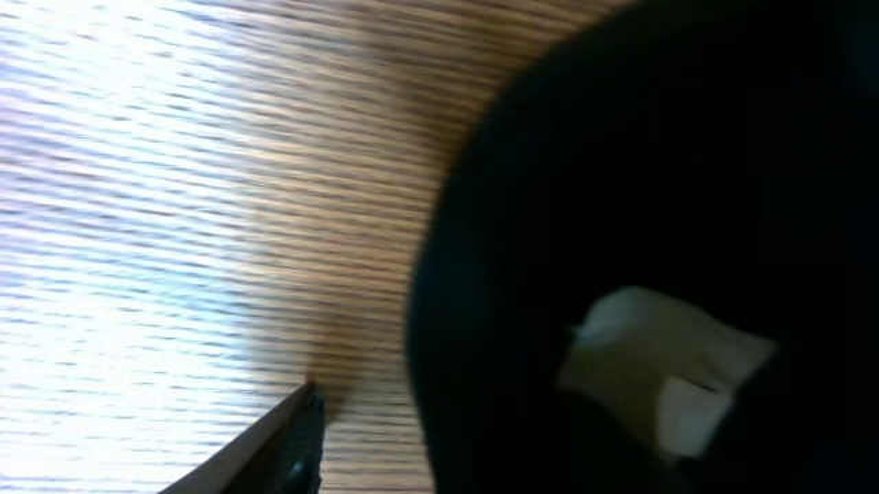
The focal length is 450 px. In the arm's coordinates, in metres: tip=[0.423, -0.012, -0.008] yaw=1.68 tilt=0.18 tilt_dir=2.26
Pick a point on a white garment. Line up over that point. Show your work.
White garment: at (661, 362)
Going straight down, the gripper lands at: (433, 394)
Error right in the image ≈ 0.049 m
Error up in the image ≈ 0.009 m
Image right, in the arm's axes = (cos(yaw), sin(yaw)) = (cos(1.68), sin(1.68)) = (-0.109, 0.994)
Image up, in the arm's axes = (-sin(yaw), cos(yaw)) = (-0.994, -0.109)
Move = error right * image right + error up * image up = 0.049 * (-0.109, 0.994) + 0.009 * (-0.994, -0.109) = (-0.014, 0.048) m
Goal = tip + move = (0.423, -0.012) + (-0.014, 0.048) = (0.409, 0.036) m
Distance to move = sqrt((-0.014)^2 + 0.048^2) = 0.050 m
Lined up already (within 0.02 m)? 0.050 >= 0.02, so no
